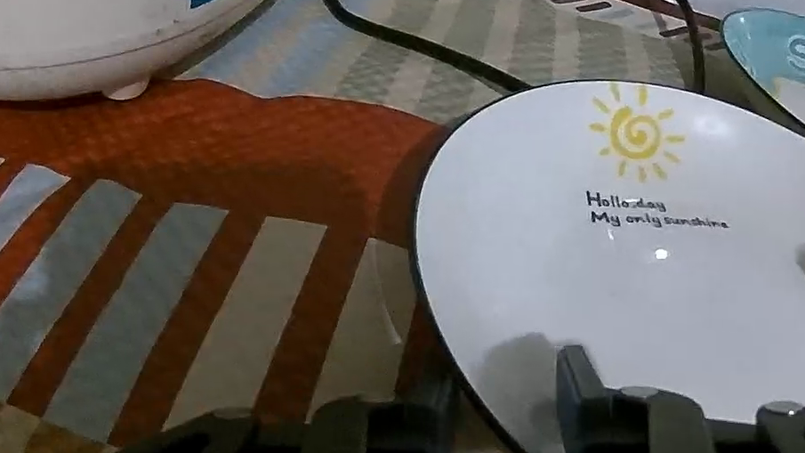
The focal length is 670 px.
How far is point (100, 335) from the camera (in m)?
0.157
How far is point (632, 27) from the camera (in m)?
0.386
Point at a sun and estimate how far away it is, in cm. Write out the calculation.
Location: (639, 138)
Edges: (602, 99), (665, 162)
Apparent size = √((665 − 602)² + (162 − 99)²) = 89 px
Actual size ≈ 3.4 cm
Distance from the camera = focal length × actual size ÷ apparent size = 670 × 3.4 ÷ 89 = 25.6 cm
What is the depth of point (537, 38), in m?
0.342
